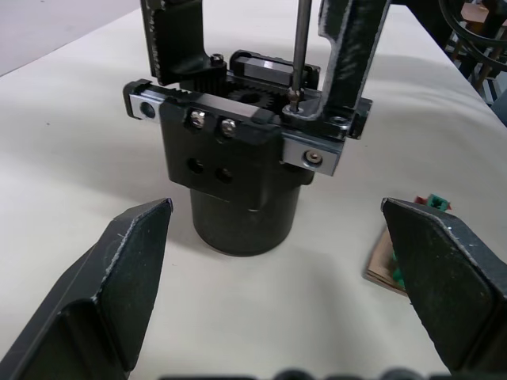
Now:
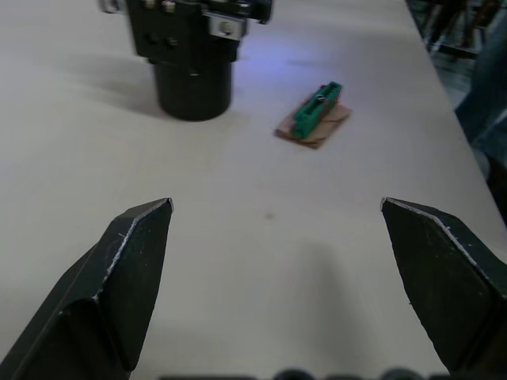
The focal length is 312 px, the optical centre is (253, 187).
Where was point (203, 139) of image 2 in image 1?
[256, 288]
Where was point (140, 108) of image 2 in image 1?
[169, 232]
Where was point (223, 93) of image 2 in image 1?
[283, 221]
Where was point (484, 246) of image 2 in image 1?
on the gripper
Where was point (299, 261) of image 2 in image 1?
out of view
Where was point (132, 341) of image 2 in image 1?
on the gripper
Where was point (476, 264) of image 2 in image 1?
on the gripper
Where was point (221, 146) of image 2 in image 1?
[283, 300]
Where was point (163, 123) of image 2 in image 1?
[200, 258]
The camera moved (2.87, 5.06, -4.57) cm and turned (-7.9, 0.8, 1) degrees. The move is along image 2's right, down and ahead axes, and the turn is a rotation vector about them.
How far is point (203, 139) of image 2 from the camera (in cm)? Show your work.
Same point in image 1: (256, 288)
Lens distortion: small
Without the rotation = (256, 288) rotated by (7.9, -0.8, -1) degrees = (253, 242)
Disparity in y = 242 - 139 = 103 px
Pixels from centre = 242 - 187 = 55 px
Depth = (focal length · move down - pixels from centre · move ahead) / disparity = (312 · 5.06 - 55 · (-4.57)) / 103 = (1578.72 - (-251.35)) / 103 = 1830.07 / 103 = 17.8 cm
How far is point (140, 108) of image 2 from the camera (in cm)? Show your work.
Same point in image 1: (169, 232)
Lens distortion: small
Without the rotation = (169, 232) rotated by (7.9, -0.8, -1) degrees = (166, 190)
Disparity in y = 190 - 108 = 82 px
Pixels from centre = 190 - 187 = 3 px
Depth = (focal length · move down - pixels from centre · move ahead) / disparity = (312 · 5.06 - 3 · (-4.57)) / 82 = (1578.72 - (-13.71)) / 82 = 1592.43 / 82 = 19.4 cm
